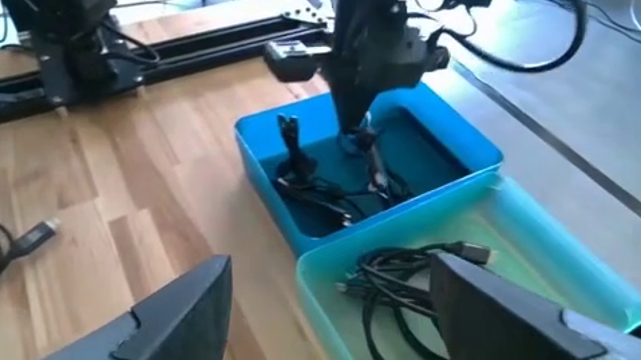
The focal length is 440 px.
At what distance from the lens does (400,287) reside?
15.78 inches

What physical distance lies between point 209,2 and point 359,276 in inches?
100.04

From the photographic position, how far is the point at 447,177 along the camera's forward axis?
54.7 cm

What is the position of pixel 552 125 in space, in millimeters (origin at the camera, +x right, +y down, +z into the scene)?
(1077, -254, 2082)

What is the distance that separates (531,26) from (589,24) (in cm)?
38.2

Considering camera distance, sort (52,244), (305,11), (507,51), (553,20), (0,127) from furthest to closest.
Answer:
(553,20)
(507,51)
(305,11)
(0,127)
(52,244)

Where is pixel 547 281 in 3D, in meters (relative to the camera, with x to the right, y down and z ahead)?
(0.235, 0.106, 0.456)

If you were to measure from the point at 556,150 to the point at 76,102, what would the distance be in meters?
1.939

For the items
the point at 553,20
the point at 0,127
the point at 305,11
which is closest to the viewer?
the point at 0,127

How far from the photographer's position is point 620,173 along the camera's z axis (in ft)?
6.194

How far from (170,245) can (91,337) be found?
0.412 metres

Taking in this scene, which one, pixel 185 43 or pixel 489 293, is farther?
pixel 185 43

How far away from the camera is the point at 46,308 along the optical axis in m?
0.392

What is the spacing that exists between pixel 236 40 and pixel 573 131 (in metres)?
1.863

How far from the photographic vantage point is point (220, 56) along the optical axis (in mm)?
672

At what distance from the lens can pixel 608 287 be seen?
40.2 centimetres

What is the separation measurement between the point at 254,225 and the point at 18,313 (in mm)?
243

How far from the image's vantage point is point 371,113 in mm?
599

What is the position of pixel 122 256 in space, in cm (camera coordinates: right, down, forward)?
(-20.7, 7.9, 43.8)

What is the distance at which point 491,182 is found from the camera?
48.5cm

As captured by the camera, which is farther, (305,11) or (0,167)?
(305,11)

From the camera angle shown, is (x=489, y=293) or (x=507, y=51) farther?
(x=507, y=51)

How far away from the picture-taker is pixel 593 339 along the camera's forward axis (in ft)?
0.215
